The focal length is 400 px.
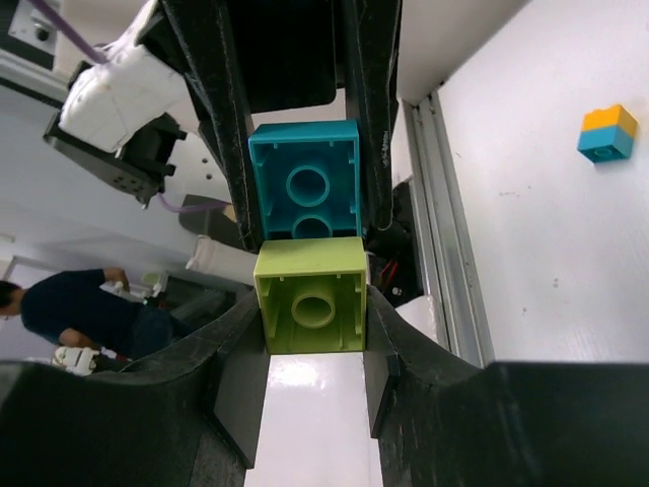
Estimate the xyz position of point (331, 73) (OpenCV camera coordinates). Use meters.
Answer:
(-0.001, -0.069, 0.164)

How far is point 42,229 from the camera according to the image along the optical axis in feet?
8.339

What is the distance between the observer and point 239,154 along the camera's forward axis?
0.378 ft

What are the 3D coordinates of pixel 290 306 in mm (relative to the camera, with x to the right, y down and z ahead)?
(-14, 21, 129)

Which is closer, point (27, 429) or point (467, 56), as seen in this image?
point (27, 429)

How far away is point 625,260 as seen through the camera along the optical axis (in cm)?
33.6

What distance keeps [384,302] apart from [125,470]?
0.268 ft

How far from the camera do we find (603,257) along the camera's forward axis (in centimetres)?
35.3

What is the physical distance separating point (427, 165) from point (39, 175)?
2860mm

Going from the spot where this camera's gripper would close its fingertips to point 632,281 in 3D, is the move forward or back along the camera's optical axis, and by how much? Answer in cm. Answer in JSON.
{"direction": "forward", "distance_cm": 17.7}

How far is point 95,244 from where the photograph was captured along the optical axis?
265.4cm

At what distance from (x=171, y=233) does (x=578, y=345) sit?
2.849 metres

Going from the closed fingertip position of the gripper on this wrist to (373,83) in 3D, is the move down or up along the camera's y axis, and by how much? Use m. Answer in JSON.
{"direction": "up", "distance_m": 0.065}

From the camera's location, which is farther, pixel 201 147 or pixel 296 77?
pixel 201 147

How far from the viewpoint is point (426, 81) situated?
69.8 cm

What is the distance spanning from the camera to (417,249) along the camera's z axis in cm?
56.1

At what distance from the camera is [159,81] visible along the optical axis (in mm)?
301

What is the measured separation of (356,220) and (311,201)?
0.051 feet

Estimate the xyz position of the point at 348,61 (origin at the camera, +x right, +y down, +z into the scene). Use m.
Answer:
(0.005, -0.055, 0.122)

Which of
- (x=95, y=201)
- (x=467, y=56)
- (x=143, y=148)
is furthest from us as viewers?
(x=95, y=201)

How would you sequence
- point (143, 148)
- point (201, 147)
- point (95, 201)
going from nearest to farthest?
point (143, 148) < point (201, 147) < point (95, 201)

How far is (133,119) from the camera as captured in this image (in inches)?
13.96

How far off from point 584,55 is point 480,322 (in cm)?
31.7

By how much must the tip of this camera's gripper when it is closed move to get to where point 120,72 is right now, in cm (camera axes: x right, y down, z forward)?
(-15.8, -14.8, 15.3)

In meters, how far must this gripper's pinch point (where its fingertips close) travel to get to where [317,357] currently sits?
0.582

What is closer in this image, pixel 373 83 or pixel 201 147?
pixel 373 83

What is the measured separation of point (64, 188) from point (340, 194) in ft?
10.124
